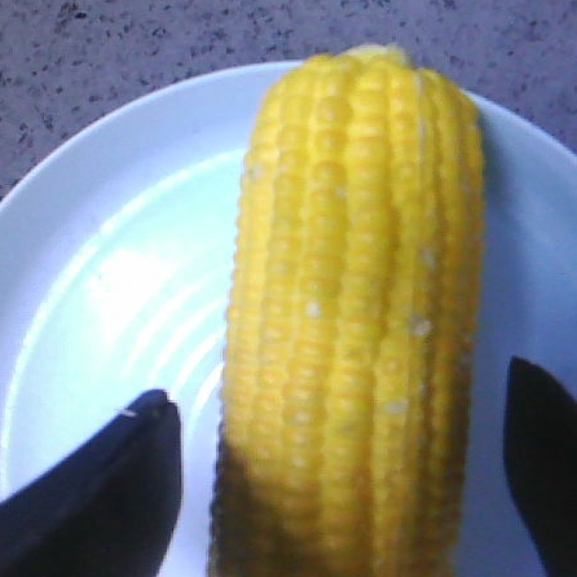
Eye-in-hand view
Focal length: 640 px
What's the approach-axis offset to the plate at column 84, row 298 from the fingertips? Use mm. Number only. 53
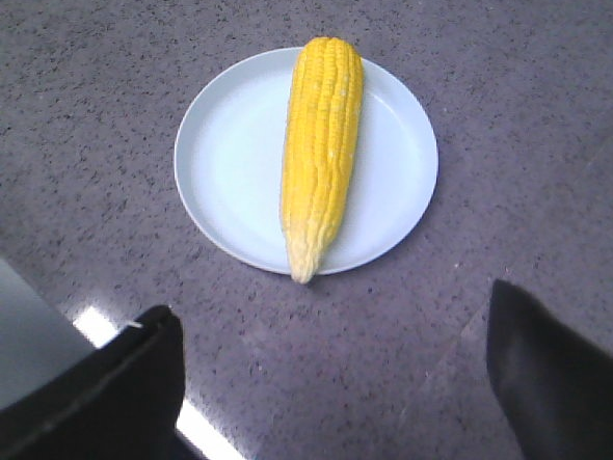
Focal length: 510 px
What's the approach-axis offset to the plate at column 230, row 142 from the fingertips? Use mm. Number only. 271
